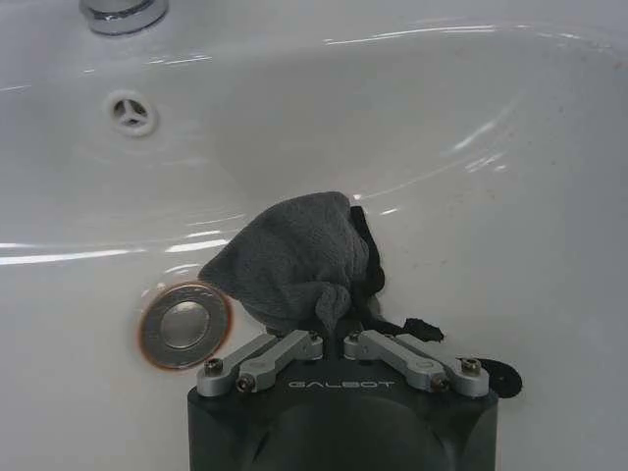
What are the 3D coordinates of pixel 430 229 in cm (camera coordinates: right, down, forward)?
(8.4, -0.6, 26.3)

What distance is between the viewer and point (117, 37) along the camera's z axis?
239 millimetres

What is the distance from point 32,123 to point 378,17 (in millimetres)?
227

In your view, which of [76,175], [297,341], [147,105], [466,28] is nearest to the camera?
[297,341]

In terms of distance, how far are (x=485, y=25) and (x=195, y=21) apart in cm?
17.4

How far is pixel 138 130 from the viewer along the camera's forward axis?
0.25 m

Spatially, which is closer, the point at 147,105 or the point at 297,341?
the point at 297,341

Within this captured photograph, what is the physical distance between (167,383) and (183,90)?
0.633ft

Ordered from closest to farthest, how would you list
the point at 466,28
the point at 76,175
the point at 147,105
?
the point at 466,28 < the point at 147,105 < the point at 76,175

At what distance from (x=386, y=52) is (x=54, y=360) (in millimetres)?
306

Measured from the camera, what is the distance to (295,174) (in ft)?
0.88

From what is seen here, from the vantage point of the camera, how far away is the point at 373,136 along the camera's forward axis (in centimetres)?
25.3

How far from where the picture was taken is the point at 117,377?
267mm

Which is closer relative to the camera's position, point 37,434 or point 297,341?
point 297,341

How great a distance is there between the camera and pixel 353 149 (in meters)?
0.26

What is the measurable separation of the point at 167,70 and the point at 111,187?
0.10 meters

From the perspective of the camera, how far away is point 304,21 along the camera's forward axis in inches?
8.96

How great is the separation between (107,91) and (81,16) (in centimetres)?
5.9

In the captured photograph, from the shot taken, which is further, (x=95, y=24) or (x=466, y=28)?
(x=95, y=24)

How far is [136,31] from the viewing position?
0.789ft

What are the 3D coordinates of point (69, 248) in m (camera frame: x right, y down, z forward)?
(-0.187, 0.008, 0.297)

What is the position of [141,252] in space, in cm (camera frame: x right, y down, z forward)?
(-13.0, 1.1, 29.8)

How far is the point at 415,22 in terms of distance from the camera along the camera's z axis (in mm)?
220
